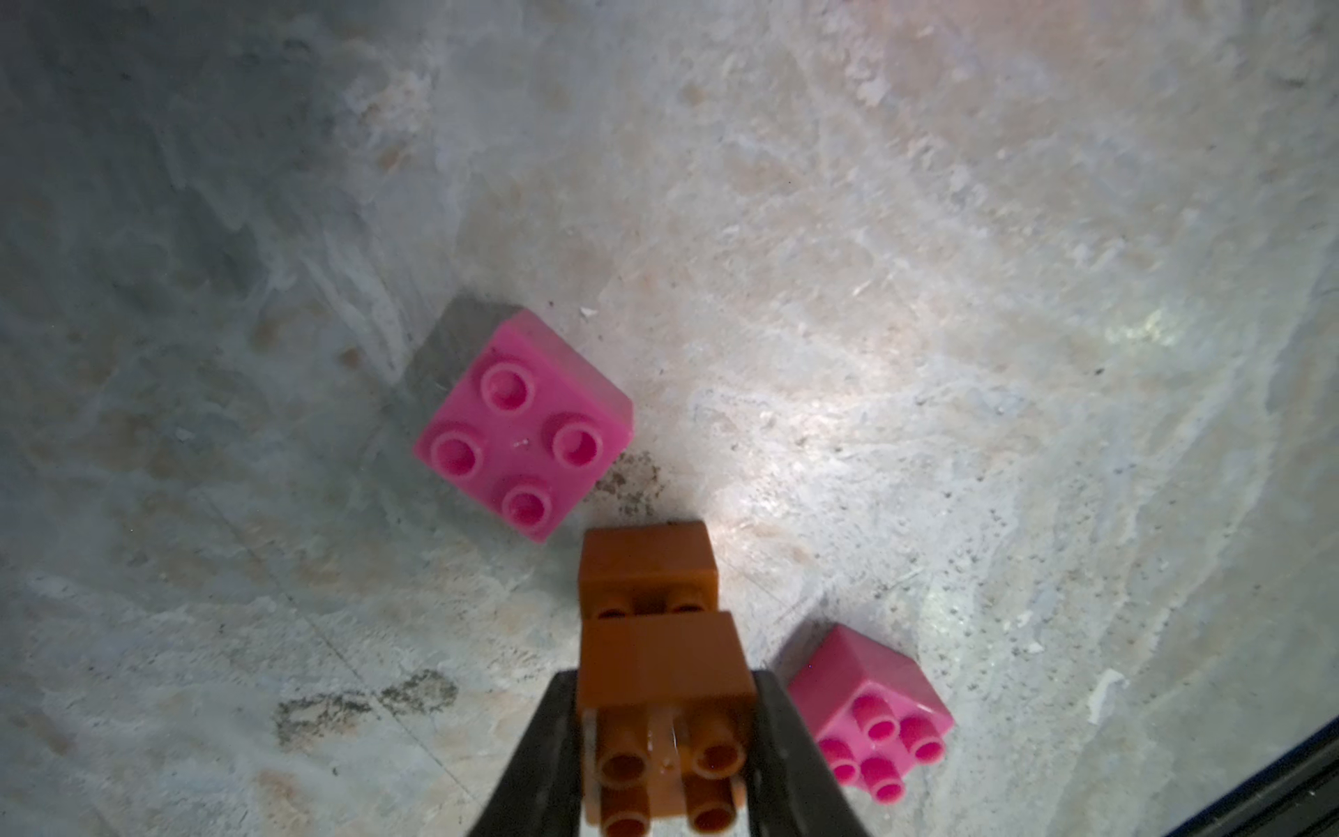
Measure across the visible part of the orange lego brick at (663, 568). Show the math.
Actual size ≈ 3.0 cm
Edge pixels: (579, 574), (715, 565)
Apparent size = √((715 − 579)² + (574 − 565)²) = 136 px
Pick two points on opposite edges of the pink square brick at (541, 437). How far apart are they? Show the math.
Actual size ≈ 3.1 cm
Edge pixels: (463, 376), (596, 480)
Apparent size = √((596 − 463)² + (480 − 376)²) = 169 px
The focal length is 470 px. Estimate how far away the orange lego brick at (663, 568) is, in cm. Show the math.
Depth = focal length × actual size / apparent size = 470 × 3.0 / 136 = 10.4 cm
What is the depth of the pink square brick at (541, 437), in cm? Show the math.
Depth = focal length × actual size / apparent size = 470 × 3.1 / 169 = 8.6 cm
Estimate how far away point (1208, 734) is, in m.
0.159
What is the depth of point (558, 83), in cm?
8.8
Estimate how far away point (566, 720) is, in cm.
7.9
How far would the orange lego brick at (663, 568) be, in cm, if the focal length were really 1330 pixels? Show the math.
Depth = focal length × actual size / apparent size = 1330 × 3.0 / 136 = 29.3 cm
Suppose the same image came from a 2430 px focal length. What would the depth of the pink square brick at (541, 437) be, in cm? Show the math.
Depth = focal length × actual size / apparent size = 2430 × 3.1 / 169 = 44.6 cm
